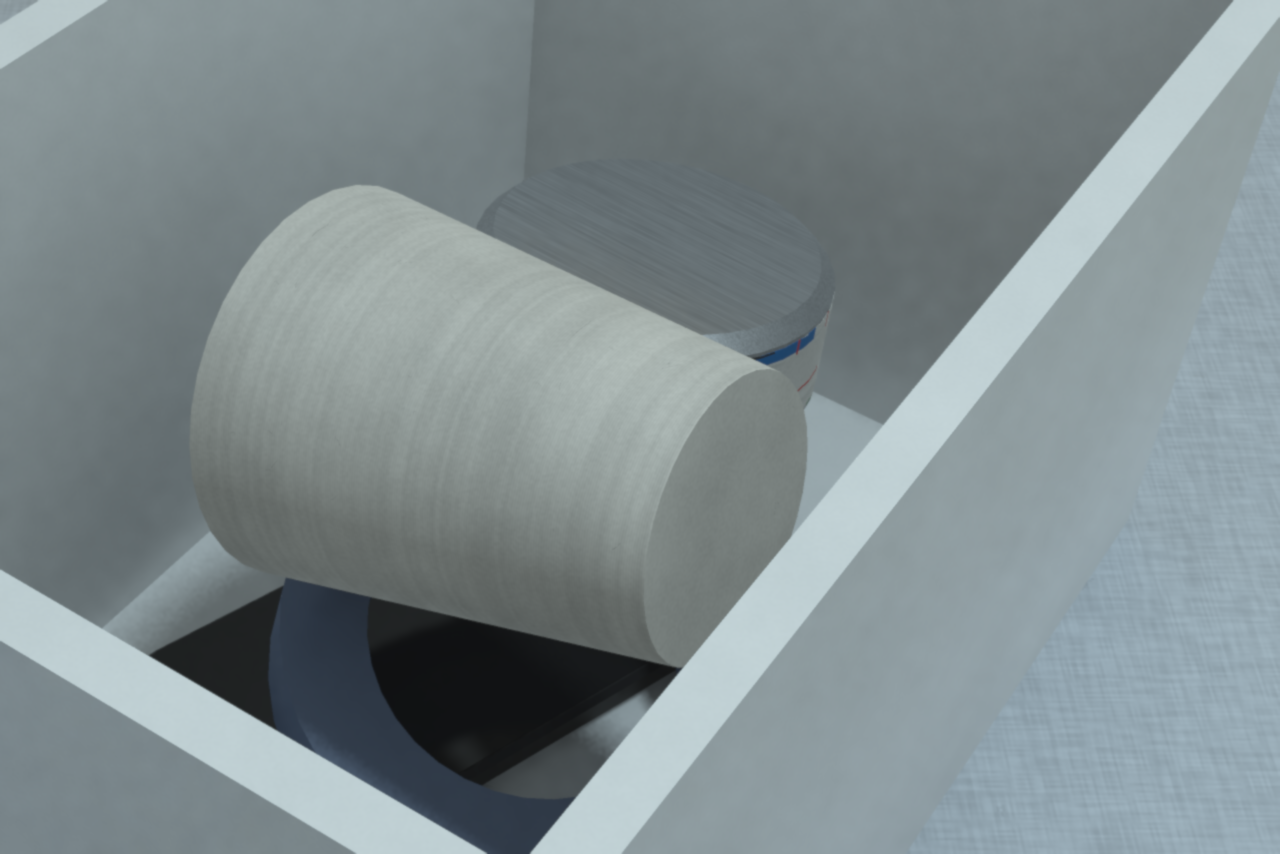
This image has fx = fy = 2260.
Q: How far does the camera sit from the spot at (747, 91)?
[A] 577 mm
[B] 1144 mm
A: [A] 577 mm
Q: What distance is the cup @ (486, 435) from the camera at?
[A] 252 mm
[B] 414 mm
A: [B] 414 mm
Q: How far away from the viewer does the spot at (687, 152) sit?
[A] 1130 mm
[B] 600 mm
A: [B] 600 mm
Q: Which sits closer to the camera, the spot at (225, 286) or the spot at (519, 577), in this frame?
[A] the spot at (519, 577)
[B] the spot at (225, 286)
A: [A] the spot at (519, 577)
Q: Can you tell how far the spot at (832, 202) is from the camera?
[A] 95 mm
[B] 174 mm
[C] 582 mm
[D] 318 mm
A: [C] 582 mm
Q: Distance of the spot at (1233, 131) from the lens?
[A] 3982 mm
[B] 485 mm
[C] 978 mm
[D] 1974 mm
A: [B] 485 mm
